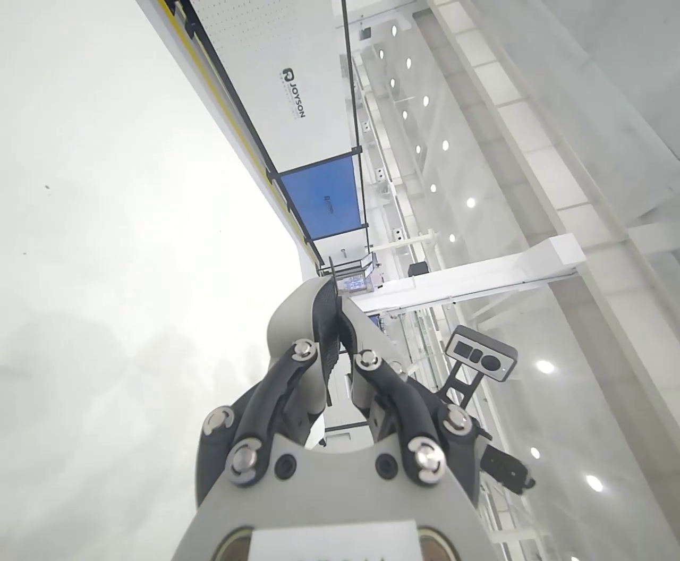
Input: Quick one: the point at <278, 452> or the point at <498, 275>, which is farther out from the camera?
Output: the point at <498, 275>
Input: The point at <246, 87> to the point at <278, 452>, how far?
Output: 2.50 metres
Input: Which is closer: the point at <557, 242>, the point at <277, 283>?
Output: the point at <277, 283>
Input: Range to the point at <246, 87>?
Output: 1.84 metres
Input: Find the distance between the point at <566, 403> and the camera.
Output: 2.87 metres
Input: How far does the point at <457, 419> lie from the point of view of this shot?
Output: 0.07 metres
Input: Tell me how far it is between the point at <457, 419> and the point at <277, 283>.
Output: 0.52 metres
